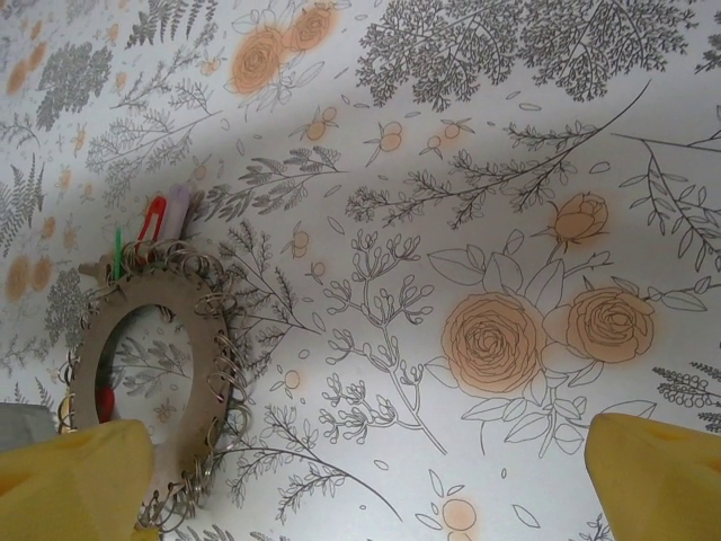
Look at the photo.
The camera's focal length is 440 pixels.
> Spatially speaking, is the green tag near <117, 254> on the right-hand side of the gripper? Return a boolean.
false
> Will the fingertips go beyond the green tag near <117, 254> if the gripper is pushed forward 48 centimetres? Return a boolean.
true
> Left or right: which lateral move takes the gripper away from the red tag near <151, 214>?
right
